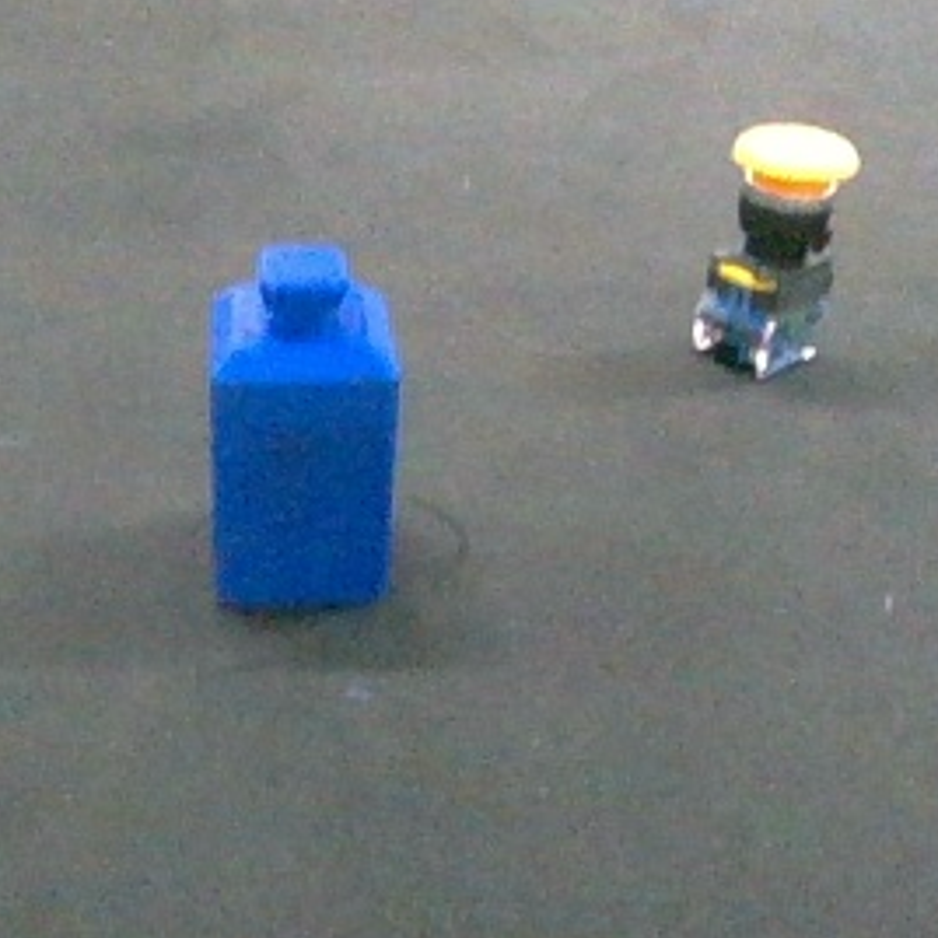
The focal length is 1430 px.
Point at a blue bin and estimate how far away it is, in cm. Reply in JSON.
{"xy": [302, 362], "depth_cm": 35.0}
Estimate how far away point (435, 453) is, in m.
0.451
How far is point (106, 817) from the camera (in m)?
0.322
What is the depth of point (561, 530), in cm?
41.7
